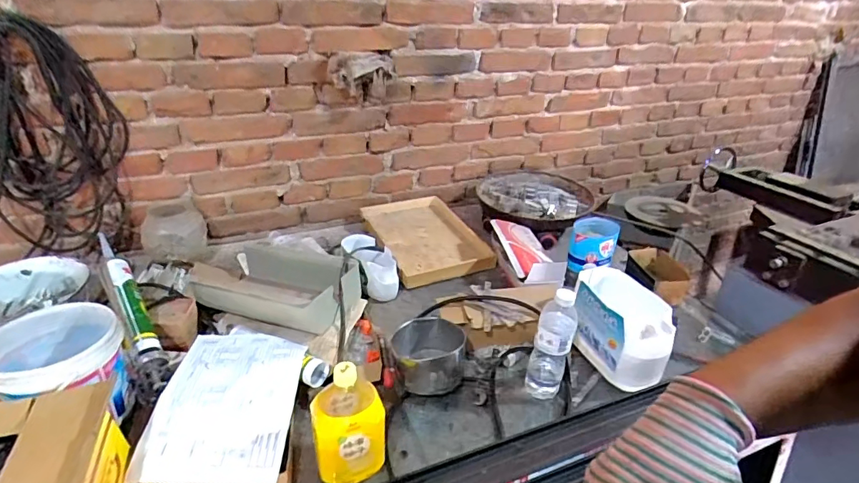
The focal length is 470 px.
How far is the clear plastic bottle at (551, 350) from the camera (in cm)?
80.6
